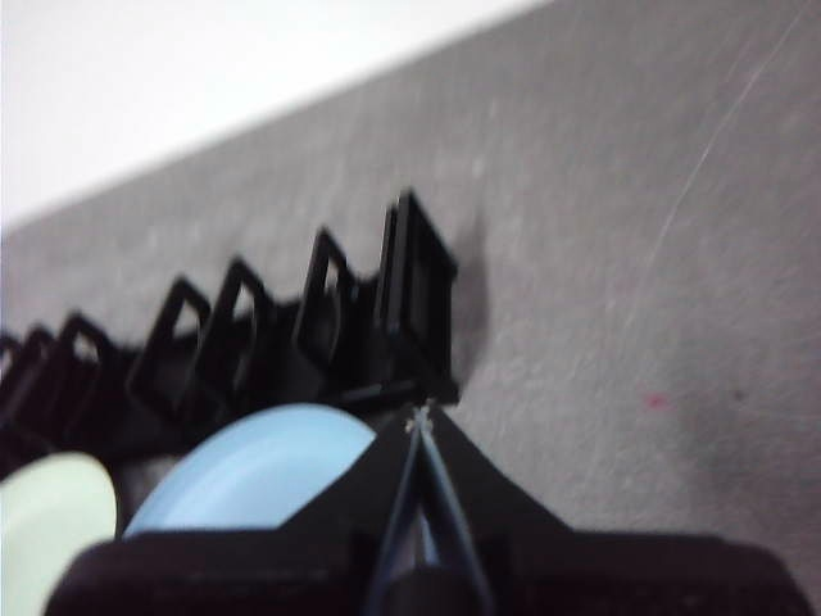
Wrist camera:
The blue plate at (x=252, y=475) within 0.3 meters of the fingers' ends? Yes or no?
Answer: Yes
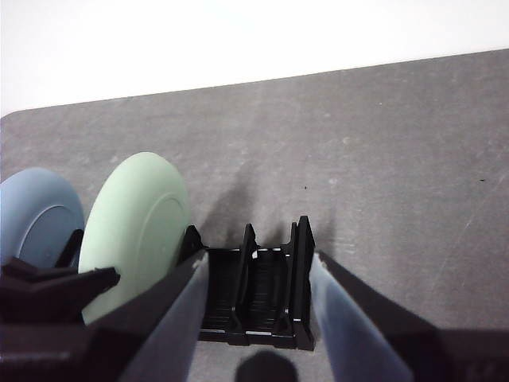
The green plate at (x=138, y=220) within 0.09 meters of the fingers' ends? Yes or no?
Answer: No
